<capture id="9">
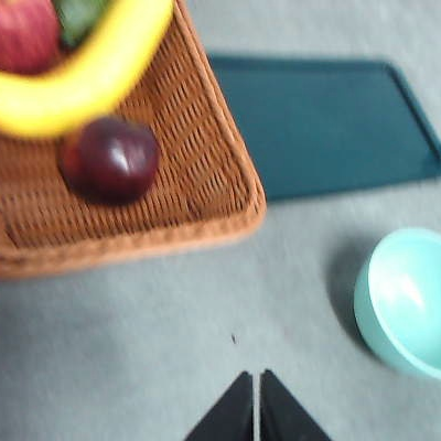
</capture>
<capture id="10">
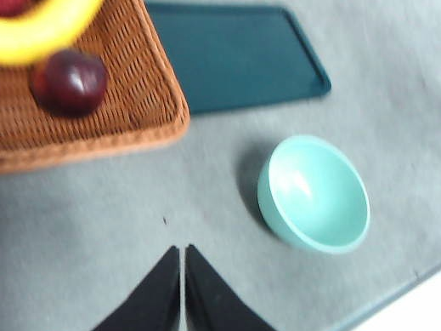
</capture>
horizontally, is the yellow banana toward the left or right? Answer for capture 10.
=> left
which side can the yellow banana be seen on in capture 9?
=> left
